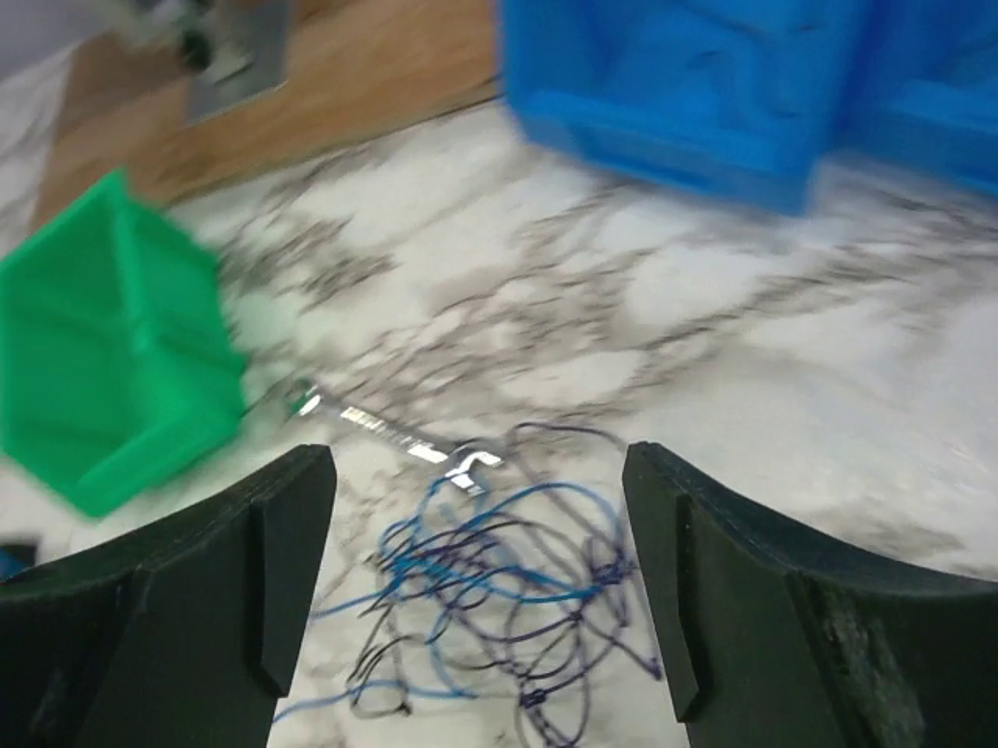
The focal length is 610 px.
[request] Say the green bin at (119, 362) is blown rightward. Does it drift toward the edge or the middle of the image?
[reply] the middle
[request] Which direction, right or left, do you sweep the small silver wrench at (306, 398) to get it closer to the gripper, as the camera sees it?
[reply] right
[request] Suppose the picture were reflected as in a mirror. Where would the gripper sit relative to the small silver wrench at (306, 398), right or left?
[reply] left
